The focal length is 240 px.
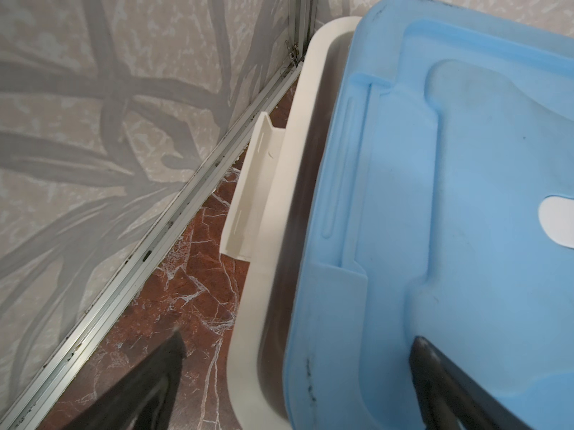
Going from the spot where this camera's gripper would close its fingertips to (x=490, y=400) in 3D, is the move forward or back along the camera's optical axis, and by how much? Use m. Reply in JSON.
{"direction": "back", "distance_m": 0.033}

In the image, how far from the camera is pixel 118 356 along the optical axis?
0.859ft

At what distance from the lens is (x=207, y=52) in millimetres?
280

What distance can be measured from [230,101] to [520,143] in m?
0.339

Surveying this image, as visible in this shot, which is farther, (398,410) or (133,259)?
(133,259)

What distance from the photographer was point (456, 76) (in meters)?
0.134

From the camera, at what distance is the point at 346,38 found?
0.555 ft

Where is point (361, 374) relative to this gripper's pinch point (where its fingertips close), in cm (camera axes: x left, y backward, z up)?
(-2.7, -0.1, -0.9)

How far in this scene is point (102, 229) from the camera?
0.917 feet

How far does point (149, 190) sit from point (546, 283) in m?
0.362

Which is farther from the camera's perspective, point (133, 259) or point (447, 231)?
point (133, 259)

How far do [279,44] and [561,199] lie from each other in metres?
0.407

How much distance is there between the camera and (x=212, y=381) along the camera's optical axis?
25.6 cm

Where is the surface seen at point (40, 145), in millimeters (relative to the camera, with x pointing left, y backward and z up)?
(186, -189, 49)

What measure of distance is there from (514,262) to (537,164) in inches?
2.15

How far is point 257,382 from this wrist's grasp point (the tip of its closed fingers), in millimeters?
30

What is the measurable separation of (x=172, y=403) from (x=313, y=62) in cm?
18.0

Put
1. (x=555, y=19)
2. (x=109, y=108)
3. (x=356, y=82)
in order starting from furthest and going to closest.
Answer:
(x=555, y=19), (x=109, y=108), (x=356, y=82)

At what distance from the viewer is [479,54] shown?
0.460ft

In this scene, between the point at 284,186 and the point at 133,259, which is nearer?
the point at 284,186

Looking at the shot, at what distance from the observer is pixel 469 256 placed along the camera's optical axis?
0.109 meters

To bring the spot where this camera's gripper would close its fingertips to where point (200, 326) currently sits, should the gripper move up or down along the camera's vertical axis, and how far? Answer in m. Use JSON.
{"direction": "down", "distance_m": 0.064}

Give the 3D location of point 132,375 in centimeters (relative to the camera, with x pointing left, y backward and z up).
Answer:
(4.6, -7.5, -4.5)

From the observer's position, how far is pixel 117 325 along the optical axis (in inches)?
10.62

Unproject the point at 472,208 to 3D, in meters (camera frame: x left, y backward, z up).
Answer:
(-0.091, -0.115, 0.003)

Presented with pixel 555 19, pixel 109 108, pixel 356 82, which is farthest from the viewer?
pixel 555 19

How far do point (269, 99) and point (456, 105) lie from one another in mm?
339
